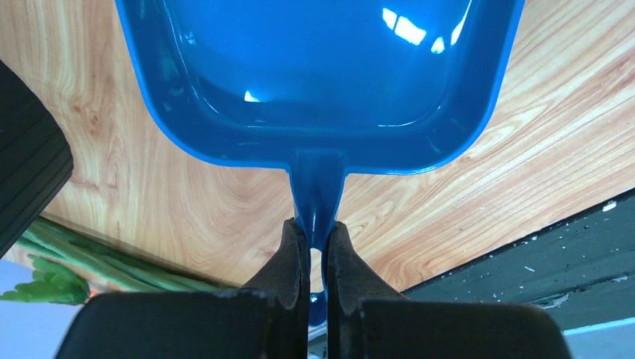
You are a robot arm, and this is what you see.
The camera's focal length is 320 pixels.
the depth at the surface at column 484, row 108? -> 10.7 centimeters
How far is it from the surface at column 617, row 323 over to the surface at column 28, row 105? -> 43.5 centimeters
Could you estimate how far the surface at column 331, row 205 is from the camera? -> 12.3 centimeters
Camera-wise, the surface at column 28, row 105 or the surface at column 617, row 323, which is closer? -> The surface at column 28, row 105
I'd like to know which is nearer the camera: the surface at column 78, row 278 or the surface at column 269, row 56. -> The surface at column 269, row 56
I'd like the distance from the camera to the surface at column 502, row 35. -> 9.9 centimeters
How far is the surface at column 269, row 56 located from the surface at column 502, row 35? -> 8.1 centimeters
